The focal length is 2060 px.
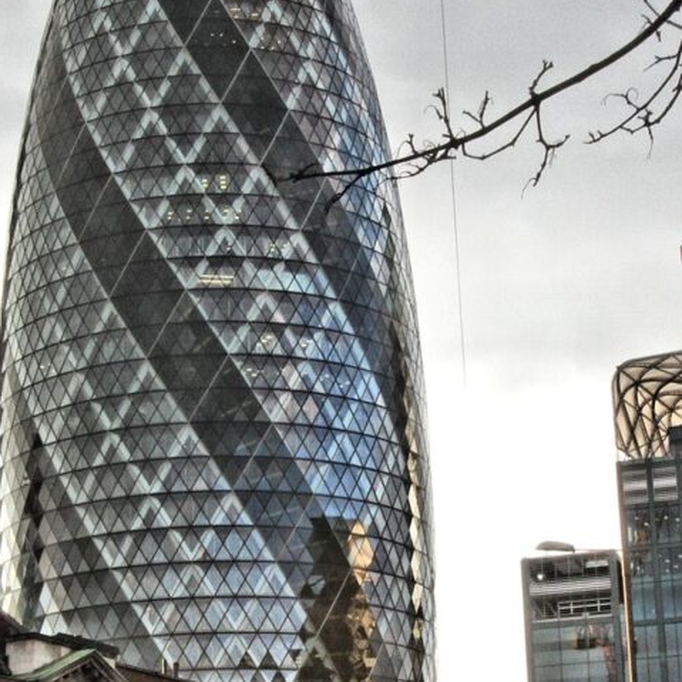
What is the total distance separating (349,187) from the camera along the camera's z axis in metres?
8.52

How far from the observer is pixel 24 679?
2045 inches

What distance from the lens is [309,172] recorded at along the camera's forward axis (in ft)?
27.5

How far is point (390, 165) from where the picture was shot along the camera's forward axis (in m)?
8.29
